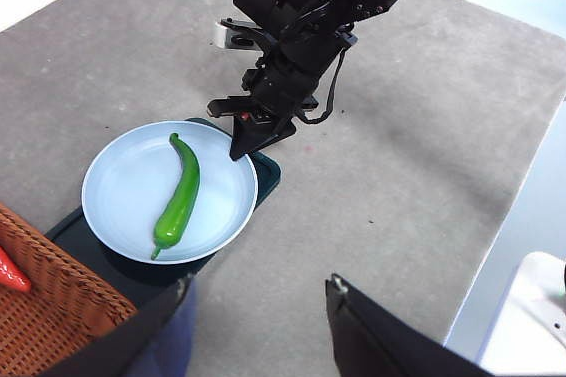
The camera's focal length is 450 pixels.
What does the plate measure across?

~20.0 cm.

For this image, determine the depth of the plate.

~56.5 cm.

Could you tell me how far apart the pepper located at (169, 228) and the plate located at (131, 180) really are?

~10.3 cm.

